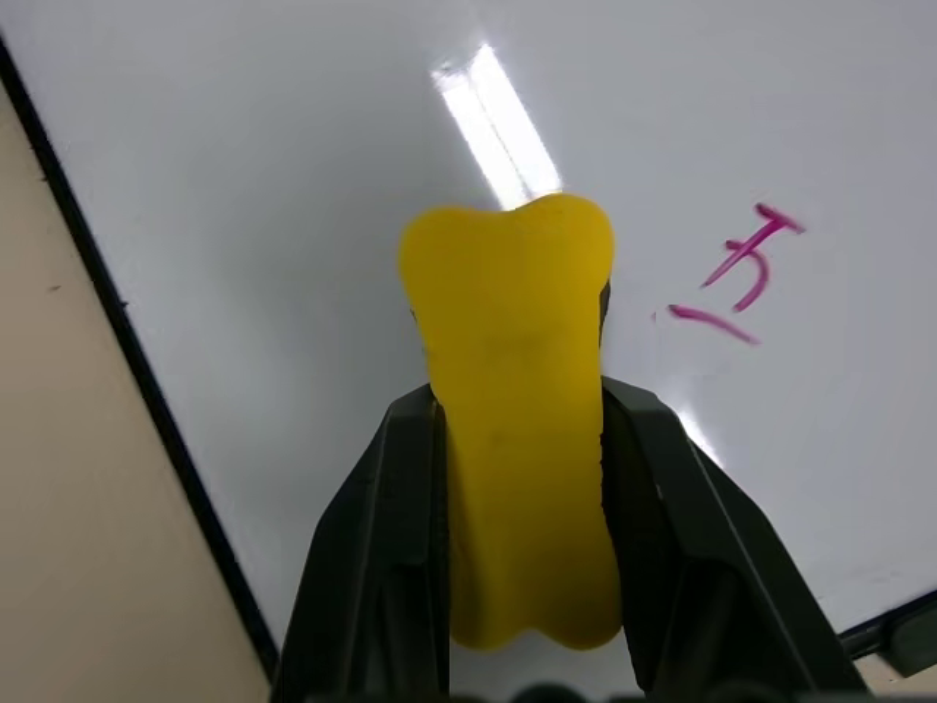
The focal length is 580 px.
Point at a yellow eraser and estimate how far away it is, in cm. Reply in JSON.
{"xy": [502, 286], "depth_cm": 8.4}
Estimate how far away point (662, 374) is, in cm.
12.2
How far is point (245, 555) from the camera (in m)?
0.122
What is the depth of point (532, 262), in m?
0.084
